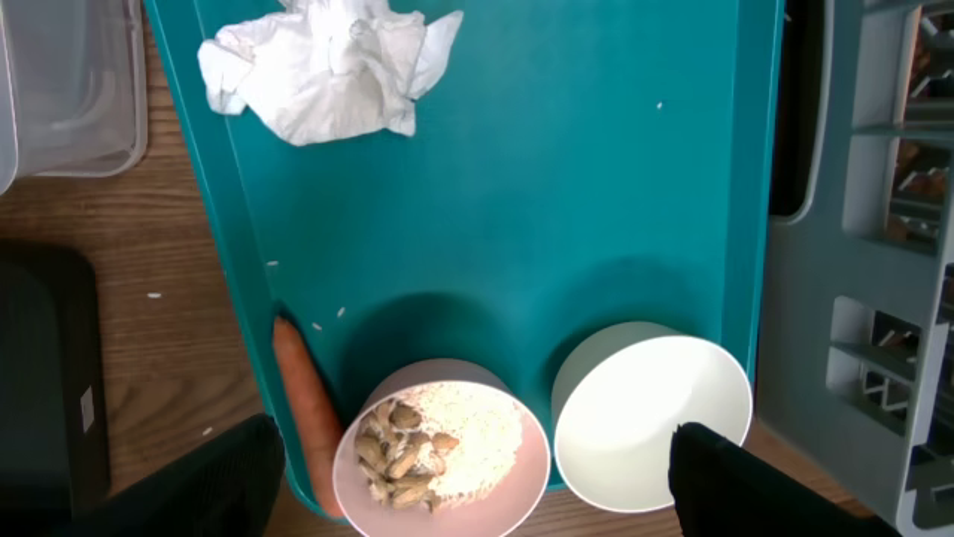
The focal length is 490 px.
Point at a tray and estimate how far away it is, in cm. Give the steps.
Location: (528, 225)
Edges: (221, 255), (762, 255)
Apparent span = 762 - 221 = 541 px
Actual span ≈ 30.6 cm
Depth = focal length * actual span / apparent span = 490 * 30.6 / 541 = 27.7 cm
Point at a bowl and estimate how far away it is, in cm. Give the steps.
Location: (650, 379)
Edges: (564, 477), (716, 345)
Apparent span = sqrt((716 - 564)^2 + (477 - 345)^2) = 201 px
Actual span ≈ 11.6 cm
Depth = focal length * actual span / apparent span = 490 * 11.6 / 201 = 28.3 cm
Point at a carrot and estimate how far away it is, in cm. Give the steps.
Location: (313, 410)
Edges: (293, 421), (332, 410)
Apparent span = sqrt((332 - 293)^2 + (421 - 410)^2) = 41 px
Actual span ≈ 2.2 cm
Depth = focal length * actual span / apparent span = 490 * 2.2 / 41 = 26.3 cm
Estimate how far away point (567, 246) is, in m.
0.282
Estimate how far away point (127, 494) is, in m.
0.062
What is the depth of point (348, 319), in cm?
27.9
